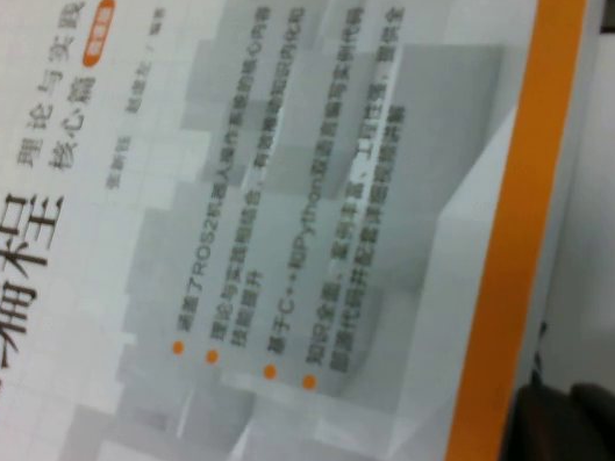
**Question:** the depth at pixel 422,112? Report lengths in inches.
**Answer:** Somewhere near 5.2 inches.

**Question:** Give the depth of pixel 570,410 relative to the camera. Report lengths in inches.
**Answer:** 4.2 inches, roughly.

**Question:** Let me know the depth of pixel 266,15. Report lengths in inches.
**Answer:** Looks like 6.0 inches.

